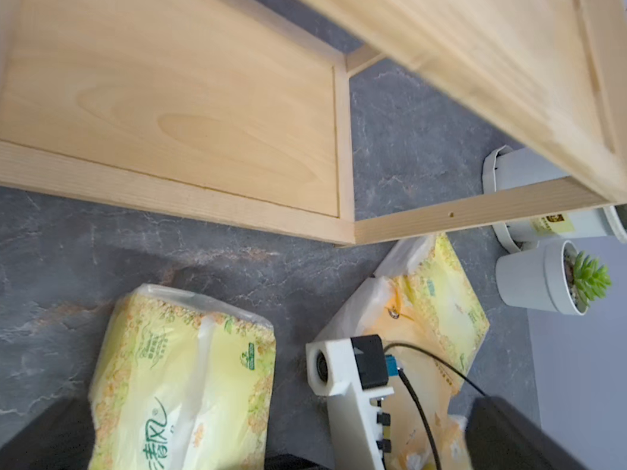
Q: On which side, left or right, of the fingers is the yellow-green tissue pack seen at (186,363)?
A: left
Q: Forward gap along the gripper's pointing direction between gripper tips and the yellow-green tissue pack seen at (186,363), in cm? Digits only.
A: 9.1
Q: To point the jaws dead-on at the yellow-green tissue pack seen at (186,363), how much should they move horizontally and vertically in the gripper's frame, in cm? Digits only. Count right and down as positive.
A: -4.6, 8.7
